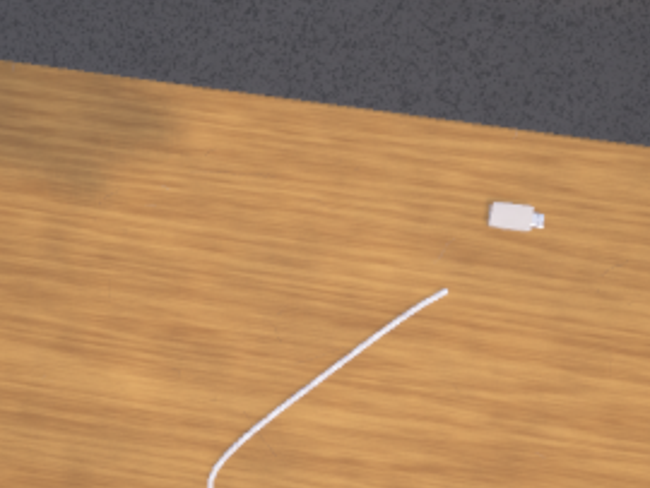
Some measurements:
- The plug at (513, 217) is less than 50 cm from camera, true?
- Yes.
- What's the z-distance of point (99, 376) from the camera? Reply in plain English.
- I'd estimate 35.1 cm.
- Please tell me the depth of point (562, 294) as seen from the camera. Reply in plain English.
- About 36.6 cm from the camera.
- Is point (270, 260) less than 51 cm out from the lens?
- Yes.
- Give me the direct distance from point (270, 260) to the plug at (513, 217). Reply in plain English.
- Around 13.9 cm, point to point.
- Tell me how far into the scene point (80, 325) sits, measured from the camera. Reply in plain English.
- Approximately 35.3 cm.
